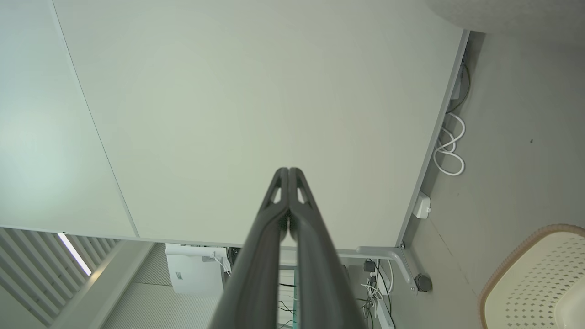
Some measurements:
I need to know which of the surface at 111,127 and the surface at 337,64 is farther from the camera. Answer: The surface at 111,127
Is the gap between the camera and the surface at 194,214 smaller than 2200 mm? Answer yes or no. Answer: Yes
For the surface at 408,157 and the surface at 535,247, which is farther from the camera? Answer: The surface at 408,157
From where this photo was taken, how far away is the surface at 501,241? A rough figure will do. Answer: About 538 mm
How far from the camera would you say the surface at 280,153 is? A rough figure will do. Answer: About 777 mm
